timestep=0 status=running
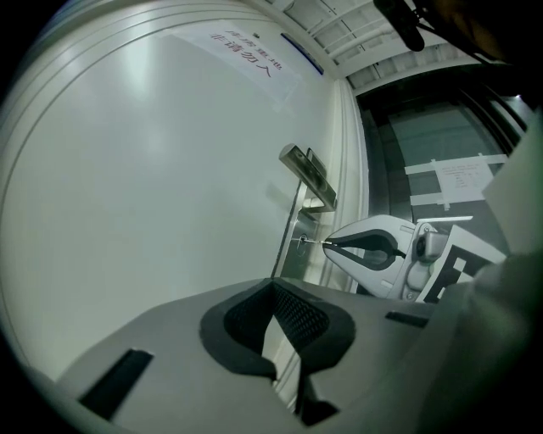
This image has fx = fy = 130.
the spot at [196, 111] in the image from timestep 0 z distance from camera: 12.6 centimeters
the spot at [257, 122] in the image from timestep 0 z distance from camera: 18.5 centimeters
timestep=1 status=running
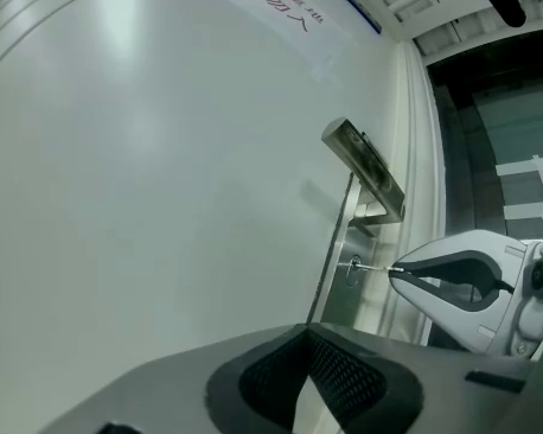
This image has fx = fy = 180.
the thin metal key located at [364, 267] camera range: 19.4 centimeters
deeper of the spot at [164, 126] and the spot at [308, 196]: the spot at [308, 196]
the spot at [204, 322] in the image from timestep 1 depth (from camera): 12.4 centimeters
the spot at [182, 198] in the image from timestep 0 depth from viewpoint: 12.2 centimeters
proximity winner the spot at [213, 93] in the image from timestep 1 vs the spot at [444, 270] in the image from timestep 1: the spot at [444, 270] in the image from timestep 1
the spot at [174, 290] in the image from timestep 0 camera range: 10.8 centimeters
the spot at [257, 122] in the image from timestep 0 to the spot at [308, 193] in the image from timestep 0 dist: 15.2 centimeters
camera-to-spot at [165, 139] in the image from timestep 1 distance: 13.0 centimeters
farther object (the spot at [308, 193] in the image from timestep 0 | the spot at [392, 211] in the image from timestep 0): the spot at [392, 211] in the image from timestep 0
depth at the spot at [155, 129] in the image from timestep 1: 12.6 centimeters
